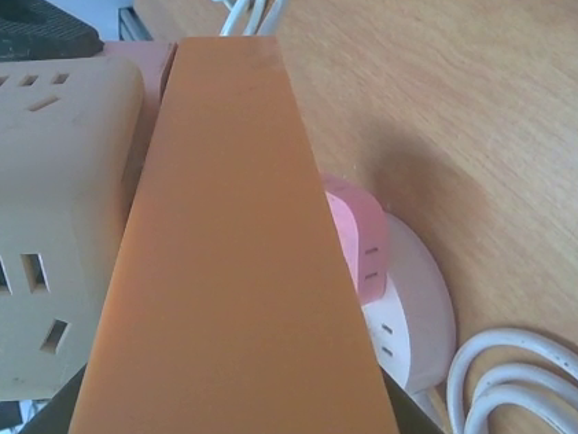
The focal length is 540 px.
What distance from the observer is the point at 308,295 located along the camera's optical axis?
0.259 feet

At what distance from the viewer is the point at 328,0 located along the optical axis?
0.303 m

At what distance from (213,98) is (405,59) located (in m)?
0.154

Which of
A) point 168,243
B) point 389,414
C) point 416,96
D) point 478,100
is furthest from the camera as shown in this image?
point 416,96

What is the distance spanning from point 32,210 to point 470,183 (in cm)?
19.9

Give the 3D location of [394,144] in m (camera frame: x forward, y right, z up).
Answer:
(0.283, 0.054, 0.037)

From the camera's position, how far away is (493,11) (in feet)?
0.692

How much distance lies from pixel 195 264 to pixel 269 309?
0.014 m

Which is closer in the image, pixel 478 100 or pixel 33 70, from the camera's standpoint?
pixel 33 70

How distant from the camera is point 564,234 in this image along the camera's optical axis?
0.209 meters

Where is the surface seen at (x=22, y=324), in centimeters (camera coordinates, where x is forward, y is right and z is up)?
(9.6, -4.9, -2.0)

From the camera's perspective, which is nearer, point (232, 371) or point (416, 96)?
point (232, 371)

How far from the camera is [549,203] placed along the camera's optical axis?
0.212m

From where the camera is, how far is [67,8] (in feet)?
2.356

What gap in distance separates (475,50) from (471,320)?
0.402ft

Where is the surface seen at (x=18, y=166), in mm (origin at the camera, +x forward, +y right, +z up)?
(84, -45, 8)

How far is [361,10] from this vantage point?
0.919ft

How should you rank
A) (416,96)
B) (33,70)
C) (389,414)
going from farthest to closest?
(416,96) > (33,70) > (389,414)

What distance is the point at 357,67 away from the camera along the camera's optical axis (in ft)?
0.965

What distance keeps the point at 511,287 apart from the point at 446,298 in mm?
37

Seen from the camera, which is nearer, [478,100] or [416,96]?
[478,100]

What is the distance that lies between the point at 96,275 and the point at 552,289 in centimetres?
18.5

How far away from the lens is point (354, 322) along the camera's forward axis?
76 millimetres
